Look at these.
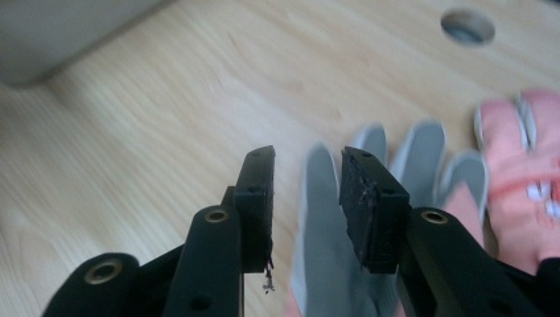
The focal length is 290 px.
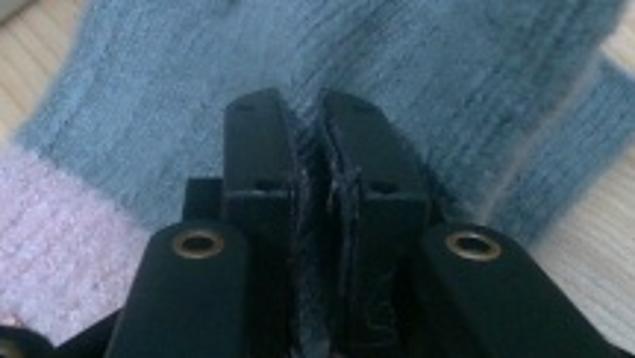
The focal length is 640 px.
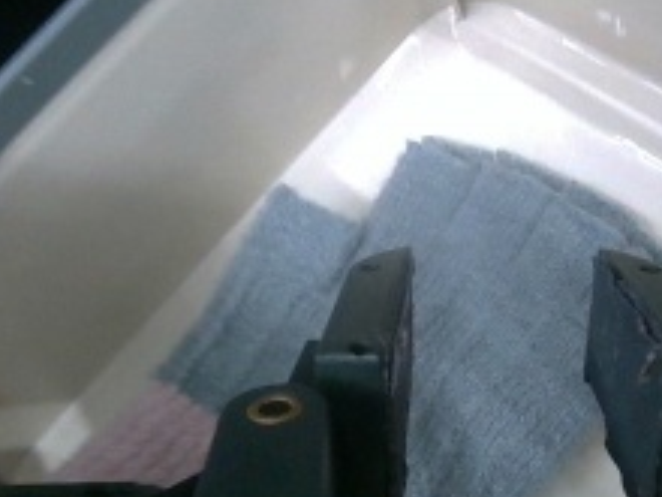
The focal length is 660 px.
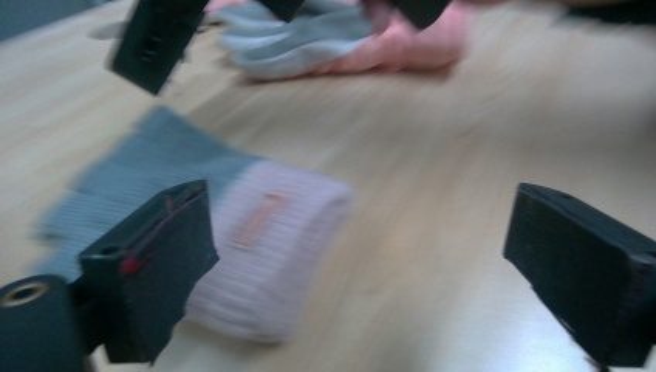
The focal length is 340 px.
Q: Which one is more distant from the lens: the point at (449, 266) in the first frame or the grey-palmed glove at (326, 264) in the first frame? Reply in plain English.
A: Looks like the grey-palmed glove at (326, 264) in the first frame.
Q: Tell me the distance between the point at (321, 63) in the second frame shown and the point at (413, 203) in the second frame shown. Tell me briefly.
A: Looks like 3.6 cm.
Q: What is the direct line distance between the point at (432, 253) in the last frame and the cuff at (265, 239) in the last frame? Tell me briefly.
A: About 8.2 cm, straight-line.
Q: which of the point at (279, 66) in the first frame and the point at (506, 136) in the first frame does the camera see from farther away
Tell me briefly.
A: The point at (279, 66) in the first frame, by depth.
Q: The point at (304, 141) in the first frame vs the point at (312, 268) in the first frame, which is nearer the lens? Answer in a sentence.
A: Pretty sure it's the point at (312, 268) in the first frame.
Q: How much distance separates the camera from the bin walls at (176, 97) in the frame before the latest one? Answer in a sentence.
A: It's about 19.9 cm away.
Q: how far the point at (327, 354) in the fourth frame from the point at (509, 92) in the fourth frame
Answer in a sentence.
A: That's roughly 23.0 cm.
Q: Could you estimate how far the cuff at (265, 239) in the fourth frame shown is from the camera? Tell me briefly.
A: 15.3 cm.
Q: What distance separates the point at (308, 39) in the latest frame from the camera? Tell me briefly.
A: 26.2 cm or so.
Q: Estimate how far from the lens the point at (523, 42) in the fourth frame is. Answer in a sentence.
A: It's roughly 30.5 cm from the lens.
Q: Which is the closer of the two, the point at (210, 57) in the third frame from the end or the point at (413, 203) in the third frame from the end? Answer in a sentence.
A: The point at (413, 203) in the third frame from the end is in front.
